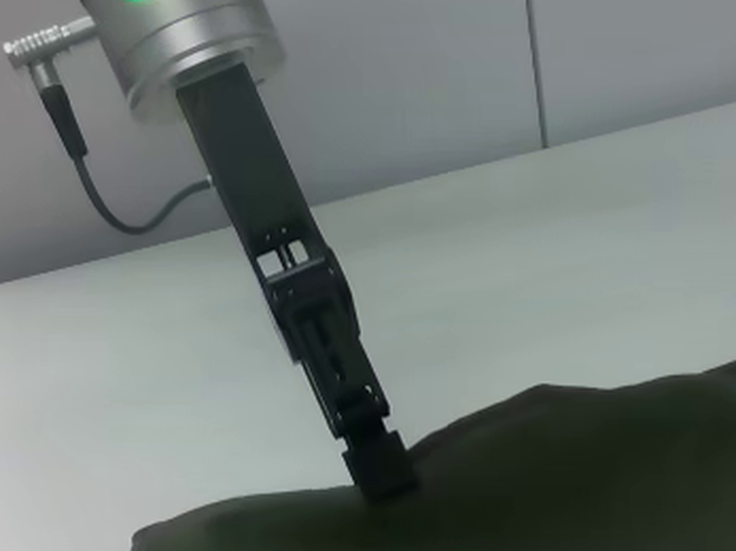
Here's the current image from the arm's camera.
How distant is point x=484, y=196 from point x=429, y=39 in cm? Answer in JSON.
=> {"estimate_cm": 11.4}
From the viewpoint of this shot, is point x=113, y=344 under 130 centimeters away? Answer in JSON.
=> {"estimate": true}
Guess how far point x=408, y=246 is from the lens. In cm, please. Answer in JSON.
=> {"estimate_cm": 70.8}
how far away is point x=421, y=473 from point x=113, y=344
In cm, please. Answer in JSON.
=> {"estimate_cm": 24.3}
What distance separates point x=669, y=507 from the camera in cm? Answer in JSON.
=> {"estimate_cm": 42.0}
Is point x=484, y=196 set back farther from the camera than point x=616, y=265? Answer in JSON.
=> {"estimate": true}
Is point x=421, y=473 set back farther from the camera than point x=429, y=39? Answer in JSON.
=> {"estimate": false}
